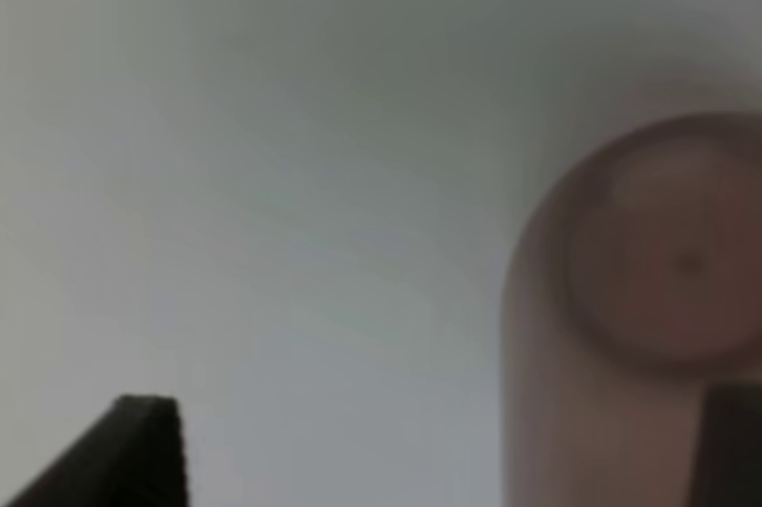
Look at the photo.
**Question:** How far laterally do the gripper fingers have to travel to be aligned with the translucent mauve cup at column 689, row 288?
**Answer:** 0.044 m right, approximately.

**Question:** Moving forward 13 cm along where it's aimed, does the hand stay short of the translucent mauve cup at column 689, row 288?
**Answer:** no

